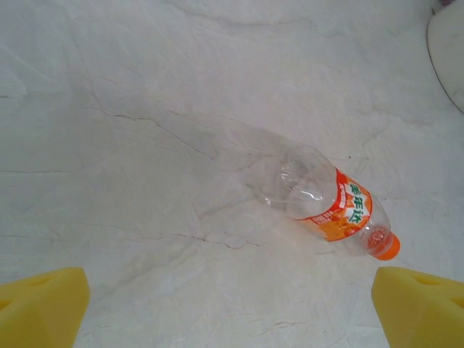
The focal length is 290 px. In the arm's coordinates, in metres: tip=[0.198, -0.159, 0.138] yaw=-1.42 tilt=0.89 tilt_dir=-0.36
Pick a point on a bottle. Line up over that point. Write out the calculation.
Bottle: pixel (341, 206)
Going straight down, the gripper lands at: (137, 270)
Error right in the picture ≈ 0.136 m
Error up in the picture ≈ 0.045 m
Picture right, in the arm's axes = (cos(yaw), sin(yaw)) = (cos(-1.42), sin(-1.42)) = (0.150, -0.989)
Picture up, in the arm's axes = (-sin(yaw), cos(yaw)) = (0.989, 0.150)
Move = error right * picture right + error up * picture up = 0.136 * (0.150, -0.989) + 0.045 * (0.989, 0.150) = (0.065, -0.128) m
Target = tip + move = (0.198, -0.159) + (0.065, -0.128) = (0.263, -0.287) m
Distance to move = sqrt(0.065^2 + (-0.128)^2) = 0.144 m
Already lined up (within 0.02 m)? 0.144 >= 0.02, so no
